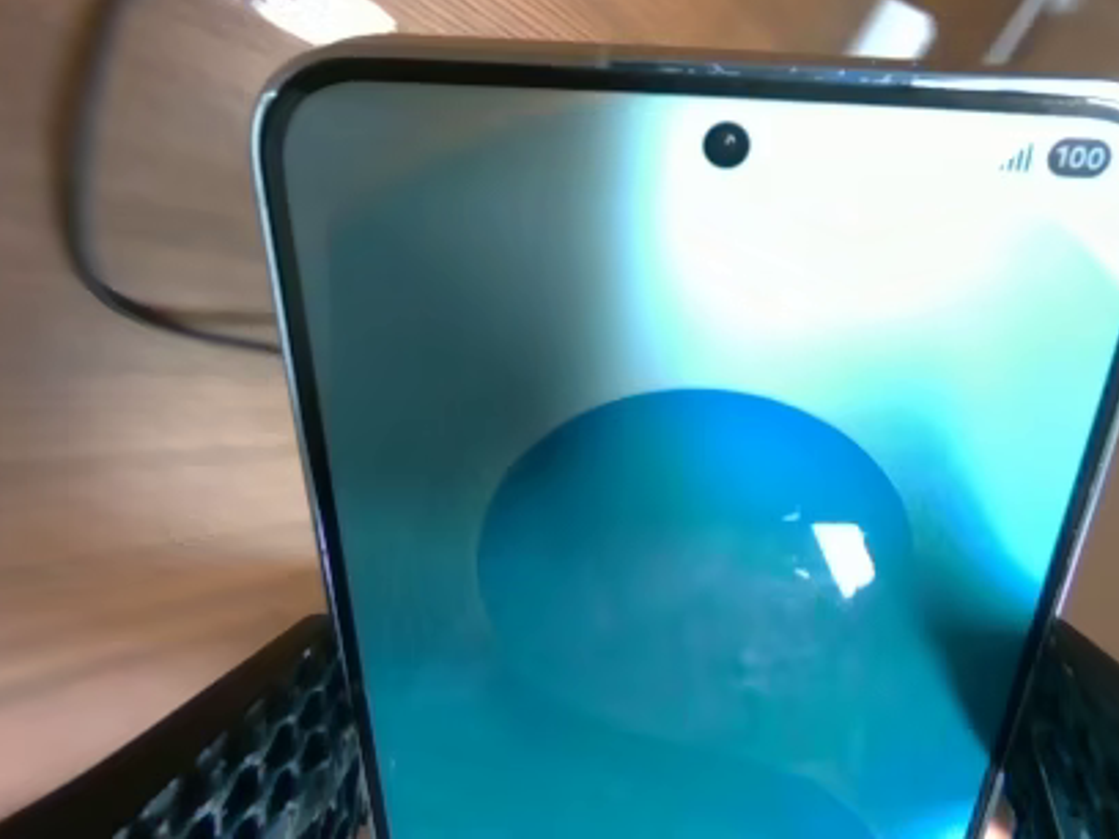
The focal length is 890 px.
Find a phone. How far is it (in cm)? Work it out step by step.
Position in the image: (717, 302)
Opposite edges: (303, 440), (1112, 440)
Size in pixels = 1112 - 303 = 809 px
Actual size ≈ 7.0 cm
Depth = focal length × actual size / size in pixels = 890 × 7.0 / 809 = 7.7 cm
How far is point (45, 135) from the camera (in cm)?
21.7
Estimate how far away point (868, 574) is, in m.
0.082
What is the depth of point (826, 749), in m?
0.090
